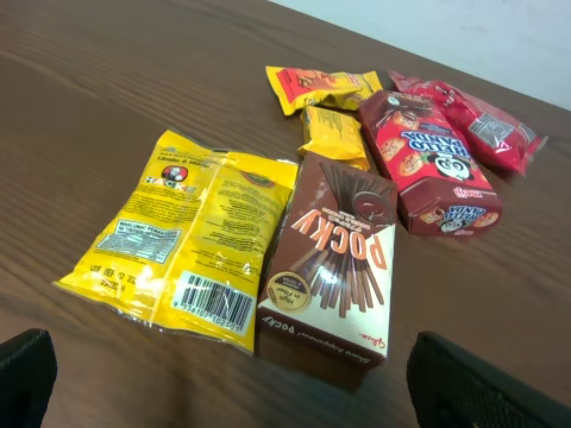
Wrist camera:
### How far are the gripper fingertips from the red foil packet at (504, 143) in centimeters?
37.8 centimeters

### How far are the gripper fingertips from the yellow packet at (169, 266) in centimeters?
12.5 centimeters

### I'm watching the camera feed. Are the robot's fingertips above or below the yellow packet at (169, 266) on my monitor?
below

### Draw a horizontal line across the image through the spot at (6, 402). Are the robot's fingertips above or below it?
above

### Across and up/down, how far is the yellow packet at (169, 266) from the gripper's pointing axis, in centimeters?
3.2 centimeters left and 4.9 centimeters down

